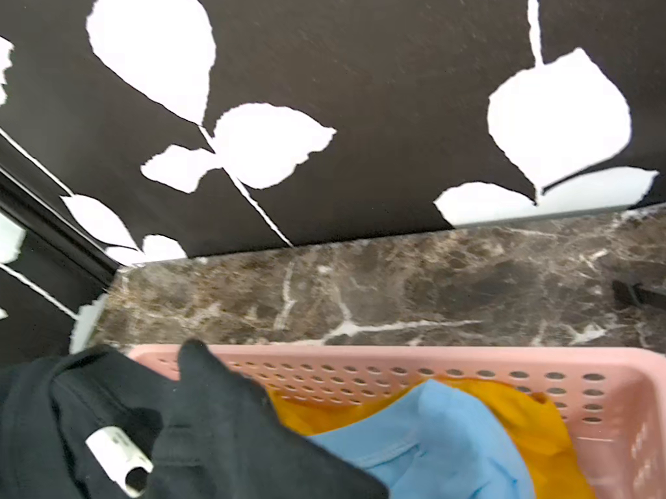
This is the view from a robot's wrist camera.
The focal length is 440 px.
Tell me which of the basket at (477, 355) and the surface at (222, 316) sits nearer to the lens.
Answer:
The basket at (477, 355).
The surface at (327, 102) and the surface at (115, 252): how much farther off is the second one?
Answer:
Around 9.3 inches.
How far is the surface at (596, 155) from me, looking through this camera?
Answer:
Around 12.4 inches.
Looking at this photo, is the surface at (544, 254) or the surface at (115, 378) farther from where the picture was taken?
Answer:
The surface at (544, 254).
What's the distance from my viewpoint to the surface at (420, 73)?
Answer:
Around 11.9 inches.
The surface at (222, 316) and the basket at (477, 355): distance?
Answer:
Around 10.9 inches.
